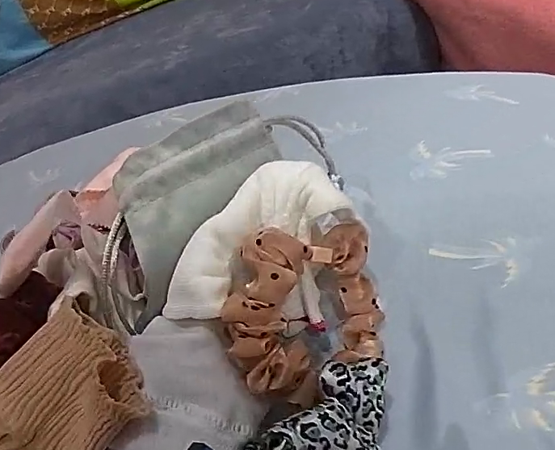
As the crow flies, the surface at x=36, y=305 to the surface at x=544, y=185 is 265 mm.
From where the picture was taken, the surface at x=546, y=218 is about 237 mm away.
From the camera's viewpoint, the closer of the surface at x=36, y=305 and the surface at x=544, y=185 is the surface at x=36, y=305.
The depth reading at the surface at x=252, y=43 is 596 mm.
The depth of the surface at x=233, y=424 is 159 mm.
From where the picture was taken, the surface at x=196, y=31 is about 677 mm away.
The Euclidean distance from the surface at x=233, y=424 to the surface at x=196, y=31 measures 631 mm.
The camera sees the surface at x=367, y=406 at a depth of 158 mm.
